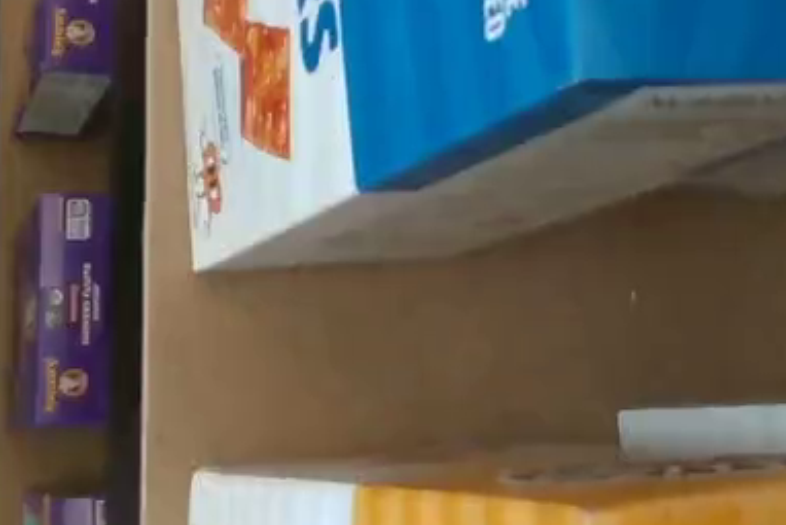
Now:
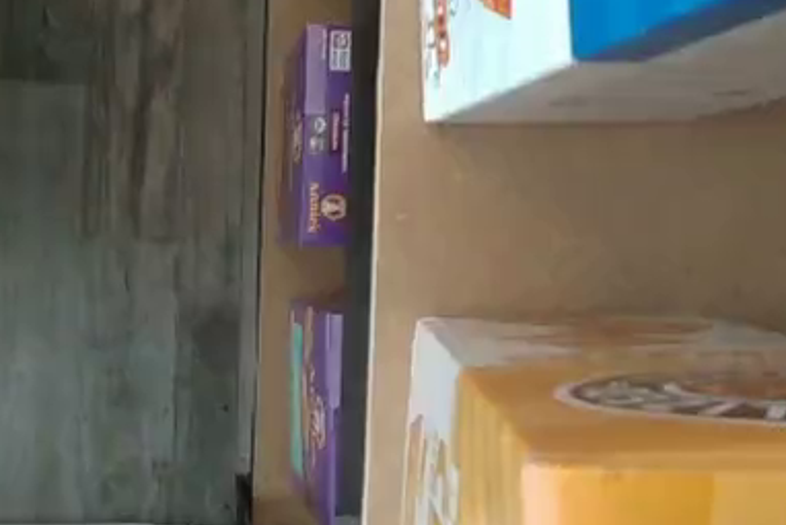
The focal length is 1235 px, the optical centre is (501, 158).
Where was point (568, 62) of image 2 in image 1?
[353, 194]
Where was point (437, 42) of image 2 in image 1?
[207, 191]
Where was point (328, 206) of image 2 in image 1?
[67, 383]
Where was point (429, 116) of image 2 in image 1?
[198, 265]
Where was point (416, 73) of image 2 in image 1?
[184, 224]
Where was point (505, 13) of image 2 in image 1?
[283, 155]
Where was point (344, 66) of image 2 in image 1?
[83, 235]
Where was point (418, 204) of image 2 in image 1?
[190, 356]
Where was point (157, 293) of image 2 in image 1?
out of view
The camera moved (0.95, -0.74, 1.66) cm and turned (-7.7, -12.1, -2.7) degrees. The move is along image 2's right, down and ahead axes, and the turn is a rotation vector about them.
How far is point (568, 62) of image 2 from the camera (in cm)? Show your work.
In image 1: (353, 194)
Lens distortion: small
Corrected for the turn = (353, 194) rotated by (7.7, 12.1, 2.7) degrees = (617, 26)
Parallax in x = 617 - 568 = 49 px
Pixels from centre = 617 - 501 = 116 px
Depth = (focal length · move right - pixels from centre · move ahead) / parallax = (1235 · 0.95 - 116 · 1.66) / 49 = (1173.25 - 192.56) / 49 = 980.69 / 49 = 20.0 cm
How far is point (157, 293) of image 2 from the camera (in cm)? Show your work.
In image 1: out of view, so can't triangulate
Depth ≈ 99.7 cm
